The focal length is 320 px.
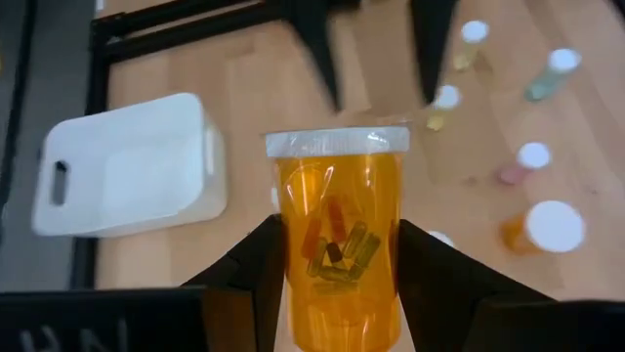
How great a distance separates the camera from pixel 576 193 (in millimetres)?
337

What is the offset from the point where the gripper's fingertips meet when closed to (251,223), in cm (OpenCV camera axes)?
(-8.8, 3.5, 27.4)

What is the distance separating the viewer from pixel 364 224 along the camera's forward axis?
3.50 inches

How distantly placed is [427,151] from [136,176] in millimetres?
380

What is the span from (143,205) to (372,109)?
324 mm

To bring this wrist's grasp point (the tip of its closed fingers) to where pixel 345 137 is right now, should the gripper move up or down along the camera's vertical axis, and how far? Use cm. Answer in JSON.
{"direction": "up", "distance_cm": 3.1}

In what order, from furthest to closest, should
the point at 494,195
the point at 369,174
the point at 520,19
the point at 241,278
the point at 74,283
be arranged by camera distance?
1. the point at 520,19
2. the point at 74,283
3. the point at 494,195
4. the point at 369,174
5. the point at 241,278

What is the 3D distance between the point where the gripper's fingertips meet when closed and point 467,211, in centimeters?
28.7

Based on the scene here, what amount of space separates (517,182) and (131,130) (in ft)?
1.531

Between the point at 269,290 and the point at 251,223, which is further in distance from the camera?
the point at 251,223

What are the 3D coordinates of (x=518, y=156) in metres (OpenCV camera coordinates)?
(0.196, -0.021, 0.304)

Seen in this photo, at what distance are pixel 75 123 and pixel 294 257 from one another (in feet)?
1.330

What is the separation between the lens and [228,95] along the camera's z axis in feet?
1.473

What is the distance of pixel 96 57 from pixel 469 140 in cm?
55.4

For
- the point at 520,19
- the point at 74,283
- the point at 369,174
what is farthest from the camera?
the point at 520,19

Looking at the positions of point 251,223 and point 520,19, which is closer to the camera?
point 251,223

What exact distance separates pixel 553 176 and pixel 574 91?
11.4cm

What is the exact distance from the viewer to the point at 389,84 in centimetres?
41.5

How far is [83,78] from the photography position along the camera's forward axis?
1.640ft

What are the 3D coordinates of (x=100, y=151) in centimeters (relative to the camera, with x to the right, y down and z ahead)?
(-28.8, -3.7, 42.0)

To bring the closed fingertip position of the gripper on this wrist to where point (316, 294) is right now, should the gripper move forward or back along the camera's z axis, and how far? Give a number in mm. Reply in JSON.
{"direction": "back", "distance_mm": 20}

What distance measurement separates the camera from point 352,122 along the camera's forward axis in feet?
1.330

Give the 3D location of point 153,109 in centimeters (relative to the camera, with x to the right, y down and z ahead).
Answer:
(-19.1, -8.2, 37.1)

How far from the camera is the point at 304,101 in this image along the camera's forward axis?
0.427 m

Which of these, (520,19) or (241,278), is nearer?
(241,278)

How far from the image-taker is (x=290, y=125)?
418 millimetres

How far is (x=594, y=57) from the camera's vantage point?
38.2cm
